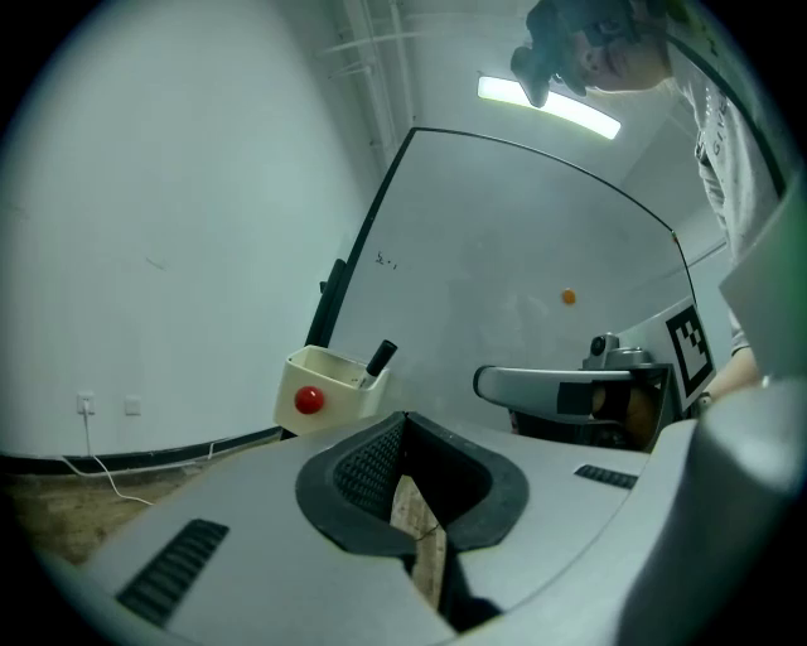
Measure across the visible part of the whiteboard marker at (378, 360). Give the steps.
Actual span ≈ 6.3 cm
Edge pixels: (361, 388), (392, 341)
Span in pixels = √((392 - 361)² + (388 - 341)²) = 56 px
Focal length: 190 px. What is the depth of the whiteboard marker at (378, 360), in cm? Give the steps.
Distance from the camera = focal length × actual span / span in pixels = 190 × 6.3 / 56 = 21.4 cm
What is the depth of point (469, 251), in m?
0.345
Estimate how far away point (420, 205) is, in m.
0.379
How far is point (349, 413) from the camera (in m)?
0.196
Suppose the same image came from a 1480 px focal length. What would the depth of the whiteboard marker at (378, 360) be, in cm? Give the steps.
Distance from the camera = focal length × actual span / span in pixels = 1480 × 6.3 / 56 = 166.5 cm
